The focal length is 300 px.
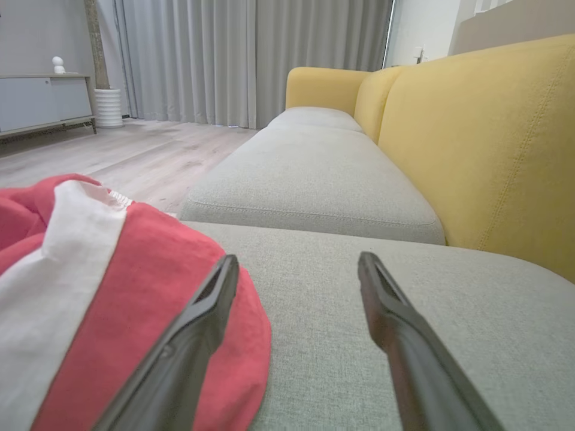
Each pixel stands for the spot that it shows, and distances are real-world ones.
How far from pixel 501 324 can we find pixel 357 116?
2.164 metres

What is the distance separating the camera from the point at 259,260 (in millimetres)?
324

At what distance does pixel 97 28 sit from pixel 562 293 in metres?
3.765

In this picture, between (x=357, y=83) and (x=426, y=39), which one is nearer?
(x=426, y=39)

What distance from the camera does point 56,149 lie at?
7.342ft

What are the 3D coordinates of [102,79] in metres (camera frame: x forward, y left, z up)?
(2.999, 1.814, 1.331)

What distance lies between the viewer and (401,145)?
1092 millimetres

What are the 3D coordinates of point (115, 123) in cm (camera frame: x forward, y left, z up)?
(310.6, 175.2, 93.6)

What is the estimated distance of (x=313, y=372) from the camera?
19.8 centimetres

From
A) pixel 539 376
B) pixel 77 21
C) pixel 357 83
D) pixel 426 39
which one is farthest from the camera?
pixel 77 21

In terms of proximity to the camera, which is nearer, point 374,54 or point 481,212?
point 481,212

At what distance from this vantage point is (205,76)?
3.523 metres

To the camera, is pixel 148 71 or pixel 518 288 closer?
pixel 518 288

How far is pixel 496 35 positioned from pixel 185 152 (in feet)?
6.628

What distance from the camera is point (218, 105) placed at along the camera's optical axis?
359.5cm

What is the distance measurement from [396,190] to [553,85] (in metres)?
0.324

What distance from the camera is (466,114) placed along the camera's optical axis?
0.636m

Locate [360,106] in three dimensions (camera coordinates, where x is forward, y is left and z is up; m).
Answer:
(2.270, -0.546, 0.813)

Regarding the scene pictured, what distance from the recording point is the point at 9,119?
1.960m

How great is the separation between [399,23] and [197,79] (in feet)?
7.230

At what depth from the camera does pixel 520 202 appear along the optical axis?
48.9cm

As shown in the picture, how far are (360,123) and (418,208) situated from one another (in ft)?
4.984

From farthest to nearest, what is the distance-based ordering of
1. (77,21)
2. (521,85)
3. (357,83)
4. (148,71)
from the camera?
1. (148,71)
2. (77,21)
3. (357,83)
4. (521,85)
